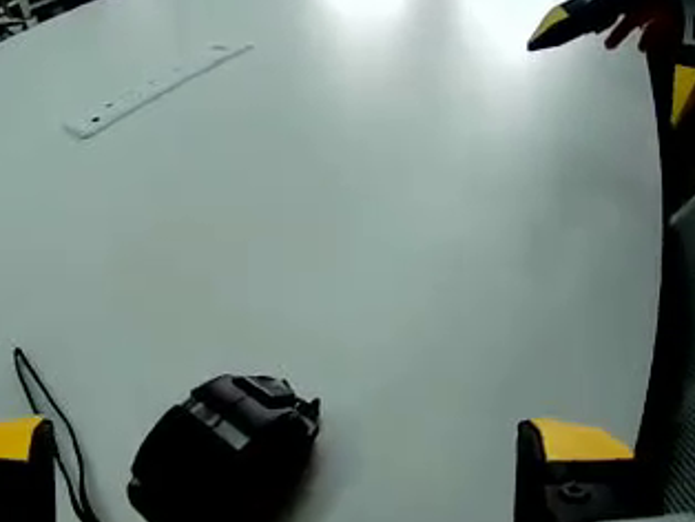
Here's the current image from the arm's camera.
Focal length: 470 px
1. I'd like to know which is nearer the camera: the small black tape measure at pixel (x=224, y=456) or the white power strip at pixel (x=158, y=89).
small black tape measure
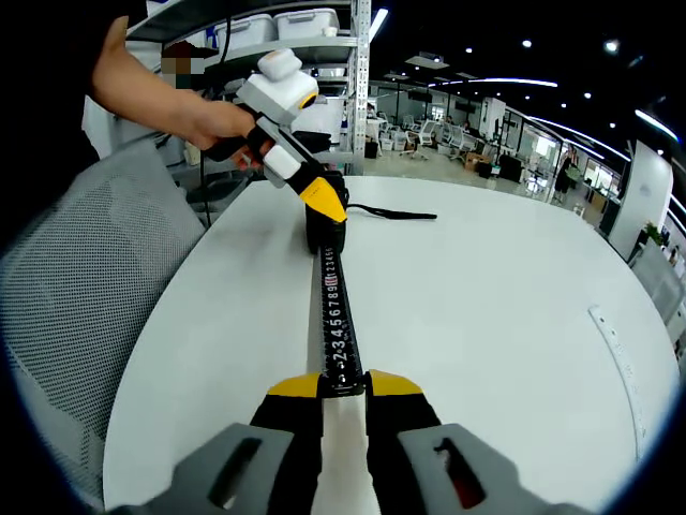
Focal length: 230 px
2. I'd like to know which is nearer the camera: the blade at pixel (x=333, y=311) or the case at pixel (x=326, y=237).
blade
